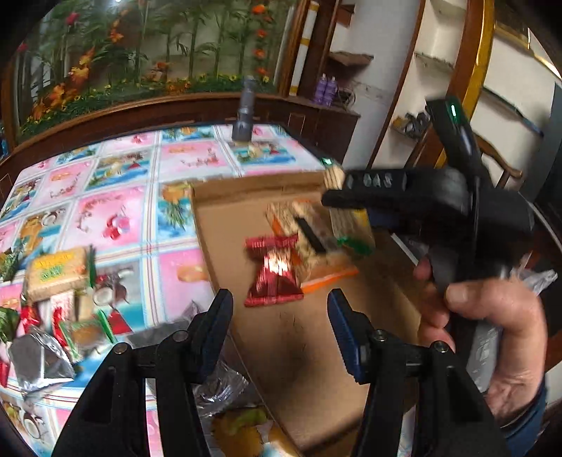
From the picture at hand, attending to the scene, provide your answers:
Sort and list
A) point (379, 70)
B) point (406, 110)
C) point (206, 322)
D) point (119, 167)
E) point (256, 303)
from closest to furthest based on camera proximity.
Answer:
1. point (206, 322)
2. point (256, 303)
3. point (119, 167)
4. point (406, 110)
5. point (379, 70)

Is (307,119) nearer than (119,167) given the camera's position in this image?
No

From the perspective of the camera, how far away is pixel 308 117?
127.9cm

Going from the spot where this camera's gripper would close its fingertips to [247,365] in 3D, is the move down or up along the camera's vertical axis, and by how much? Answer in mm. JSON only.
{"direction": "down", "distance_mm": 67}

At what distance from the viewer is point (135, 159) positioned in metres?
0.34

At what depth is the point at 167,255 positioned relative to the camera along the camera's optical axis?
0.21 m

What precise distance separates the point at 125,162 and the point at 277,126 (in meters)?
0.42

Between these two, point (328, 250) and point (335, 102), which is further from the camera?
point (335, 102)

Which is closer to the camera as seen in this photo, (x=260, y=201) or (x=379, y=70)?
(x=260, y=201)

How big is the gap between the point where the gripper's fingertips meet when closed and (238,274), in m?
0.09

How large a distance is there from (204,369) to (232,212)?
0.731ft

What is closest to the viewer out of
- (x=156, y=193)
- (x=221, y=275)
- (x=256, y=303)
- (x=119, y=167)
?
(x=256, y=303)

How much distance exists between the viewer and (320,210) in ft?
0.90

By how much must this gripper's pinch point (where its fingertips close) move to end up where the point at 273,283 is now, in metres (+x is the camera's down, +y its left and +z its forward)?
(0.005, 0.006, 0.052)

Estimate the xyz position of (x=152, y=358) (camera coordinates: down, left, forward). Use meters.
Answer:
(0.047, 0.049, 0.063)

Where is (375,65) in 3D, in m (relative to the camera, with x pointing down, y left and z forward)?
(-1.262, -0.701, 1.099)

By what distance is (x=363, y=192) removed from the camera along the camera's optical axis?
126mm

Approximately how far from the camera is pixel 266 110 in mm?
1221

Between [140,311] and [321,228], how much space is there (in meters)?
0.21

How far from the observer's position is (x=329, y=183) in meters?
0.21

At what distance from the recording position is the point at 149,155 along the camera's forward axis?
0.35 m

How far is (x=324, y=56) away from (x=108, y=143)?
1418 mm

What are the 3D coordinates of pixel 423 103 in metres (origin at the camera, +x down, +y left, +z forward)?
(-0.810, -0.870, 0.906)

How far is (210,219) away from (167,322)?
0.448 ft

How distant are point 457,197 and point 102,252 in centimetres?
31.3

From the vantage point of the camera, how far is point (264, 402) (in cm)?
12.7

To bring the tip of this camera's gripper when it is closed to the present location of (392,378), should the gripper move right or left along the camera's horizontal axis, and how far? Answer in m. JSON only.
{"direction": "right", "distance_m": 0.037}
